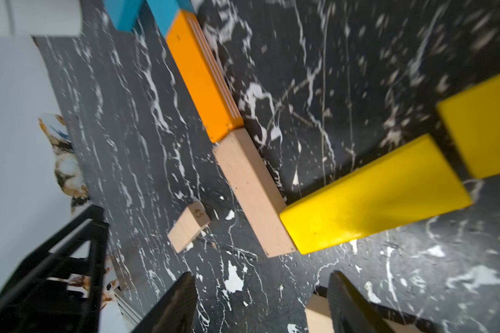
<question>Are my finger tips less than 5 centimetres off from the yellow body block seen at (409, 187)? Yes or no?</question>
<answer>No.</answer>
